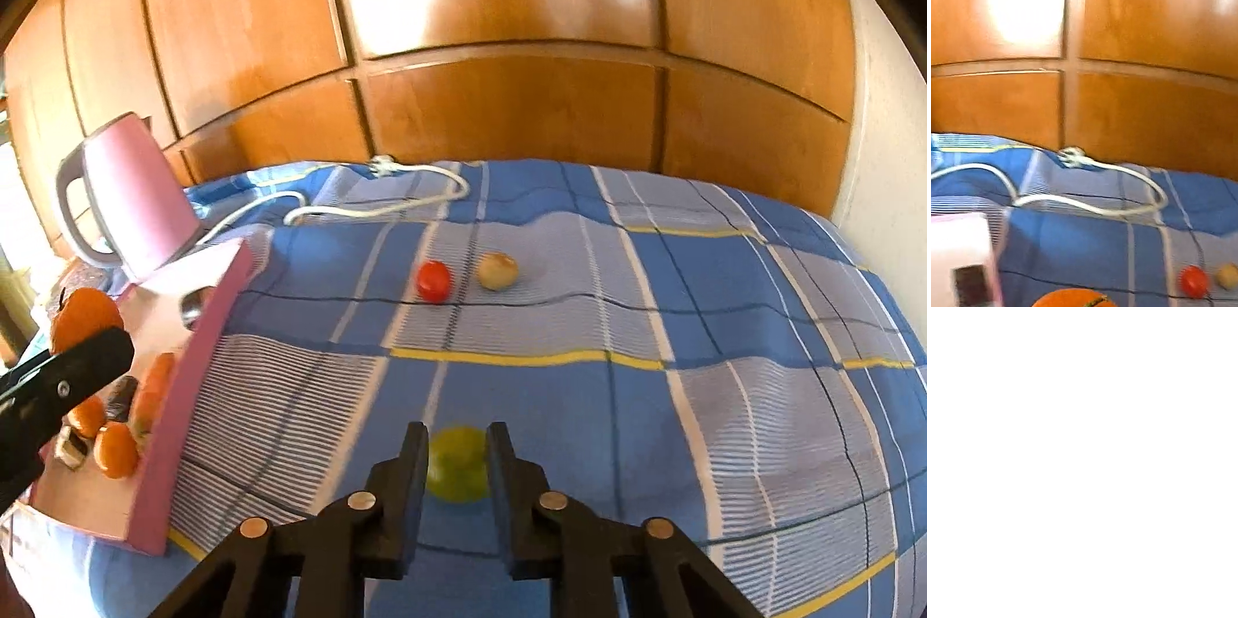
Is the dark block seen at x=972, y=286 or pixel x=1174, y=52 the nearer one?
dark block seen at x=972, y=286
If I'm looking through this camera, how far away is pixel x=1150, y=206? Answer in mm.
405
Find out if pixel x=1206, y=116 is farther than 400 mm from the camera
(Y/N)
Y
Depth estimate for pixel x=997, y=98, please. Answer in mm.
501
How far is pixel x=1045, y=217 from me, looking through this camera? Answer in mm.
342
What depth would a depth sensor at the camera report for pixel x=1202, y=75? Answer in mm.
481
